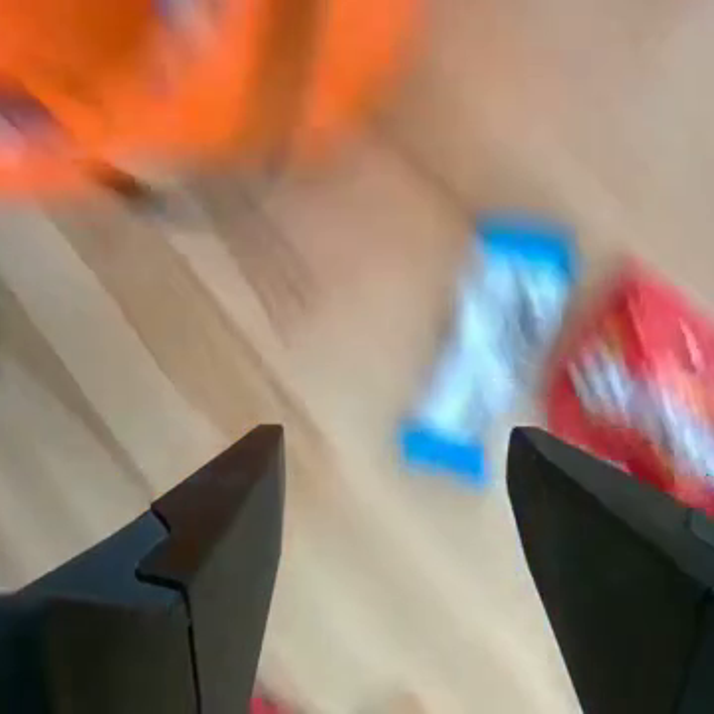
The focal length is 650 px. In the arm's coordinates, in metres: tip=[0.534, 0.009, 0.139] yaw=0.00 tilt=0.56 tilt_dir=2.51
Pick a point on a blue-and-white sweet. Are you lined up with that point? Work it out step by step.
Blue-and-white sweet: at (486, 348)
Spot straight below the gripper: (550, 395)
Offset right in the picture ≈ -0.019 m
Offset up in the picture ≈ 0.016 m
Picture right, in the arm's axes = (cos(yaw), sin(yaw)) = (cos(0.00), sin(0.00)) = (1.000, 0.000)
Picture up, in the arm's axes = (-sin(yaw), cos(yaw)) = (0.000, 1.000)
Move = offset right · picture right + offset up · picture up = -0.019 · (1.000, 0.000) + 0.016 · (0.000, 1.000) = (-0.019, 0.016) m
Target = tip + move = (0.534, 0.009) + (-0.019, 0.016) = (0.515, 0.025) m
Length of the move = √((-0.019)² + 0.016²) = 0.025 m
Lined up (within 0.02 m)? 0.025 ≥ 0.02, so no
